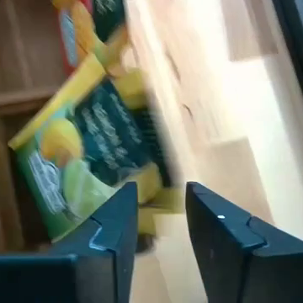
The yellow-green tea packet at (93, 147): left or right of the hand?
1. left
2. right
1.
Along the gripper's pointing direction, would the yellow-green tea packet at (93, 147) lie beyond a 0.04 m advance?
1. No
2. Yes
1.
